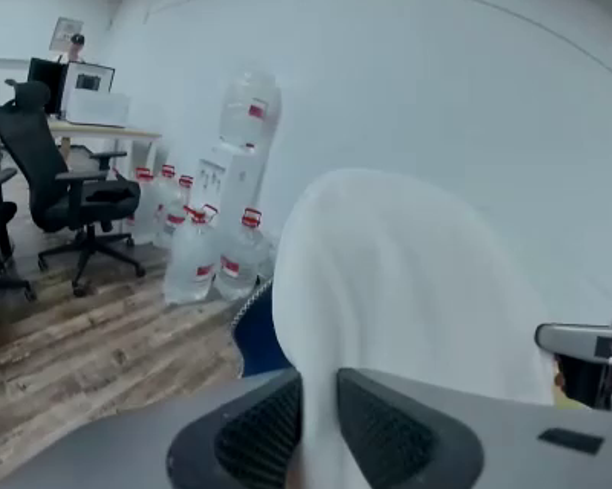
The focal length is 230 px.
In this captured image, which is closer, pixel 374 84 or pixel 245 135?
pixel 374 84

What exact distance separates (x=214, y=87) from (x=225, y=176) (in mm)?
968

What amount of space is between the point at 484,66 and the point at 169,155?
2596 mm

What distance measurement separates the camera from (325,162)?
1.368 metres

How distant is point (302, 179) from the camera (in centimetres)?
146.1

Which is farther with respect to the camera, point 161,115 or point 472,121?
point 161,115

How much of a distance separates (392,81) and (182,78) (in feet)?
6.386

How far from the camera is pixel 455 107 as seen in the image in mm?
973

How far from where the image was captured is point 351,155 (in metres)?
1.285

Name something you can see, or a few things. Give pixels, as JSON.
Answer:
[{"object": "white fabric", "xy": [349, 318]}]

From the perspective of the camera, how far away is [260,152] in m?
1.524

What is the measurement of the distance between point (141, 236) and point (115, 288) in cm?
65.3

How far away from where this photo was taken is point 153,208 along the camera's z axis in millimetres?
1798

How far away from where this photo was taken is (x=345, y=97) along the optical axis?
4.033 feet

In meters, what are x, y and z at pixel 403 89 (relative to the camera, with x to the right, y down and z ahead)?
(0.520, -0.859, 1.074)

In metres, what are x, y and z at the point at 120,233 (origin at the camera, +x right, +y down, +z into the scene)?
(-1.489, -0.101, 1.592)

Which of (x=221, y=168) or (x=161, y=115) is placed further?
(x=161, y=115)

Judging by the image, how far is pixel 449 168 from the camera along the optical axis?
3.458ft
